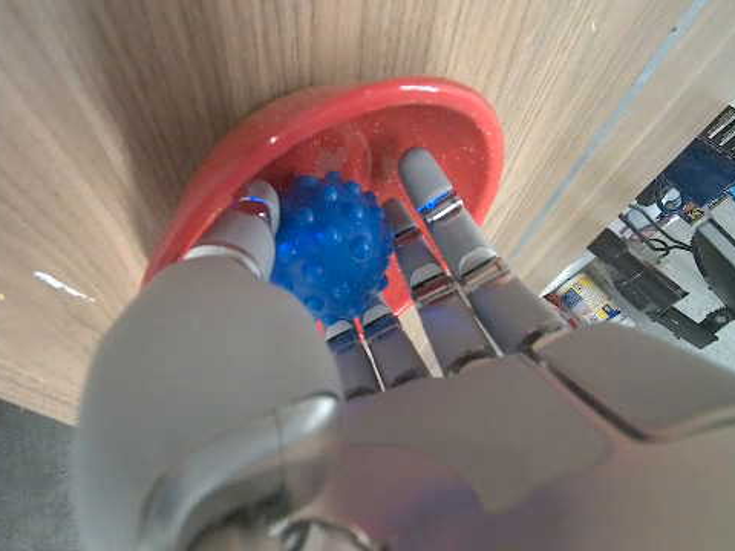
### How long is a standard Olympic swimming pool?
50 metres

### Of the spot at pixel 302,74 and the spot at pixel 77,55, which lies nearer to the camera? Tell me briefly.
The spot at pixel 77,55 is closer.

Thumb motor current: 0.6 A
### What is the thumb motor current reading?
The thumb motor current is 0.6 A.

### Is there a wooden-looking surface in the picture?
Yes, there is.

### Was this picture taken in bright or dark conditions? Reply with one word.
Bright

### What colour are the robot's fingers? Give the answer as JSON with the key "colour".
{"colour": "grey"}

